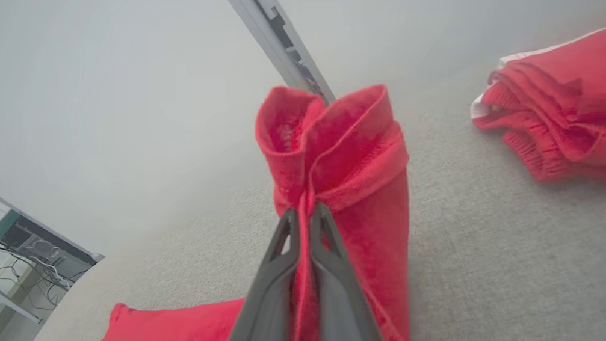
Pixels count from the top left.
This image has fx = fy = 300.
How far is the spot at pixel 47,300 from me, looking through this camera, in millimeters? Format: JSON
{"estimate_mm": 1419}
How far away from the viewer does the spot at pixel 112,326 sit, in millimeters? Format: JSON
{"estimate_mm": 281}
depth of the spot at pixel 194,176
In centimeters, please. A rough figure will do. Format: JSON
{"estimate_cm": 79}
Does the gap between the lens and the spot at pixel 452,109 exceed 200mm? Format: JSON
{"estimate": true}
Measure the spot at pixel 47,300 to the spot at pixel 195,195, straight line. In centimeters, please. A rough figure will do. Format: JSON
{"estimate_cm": 130}
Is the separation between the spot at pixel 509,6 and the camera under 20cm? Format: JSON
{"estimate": false}
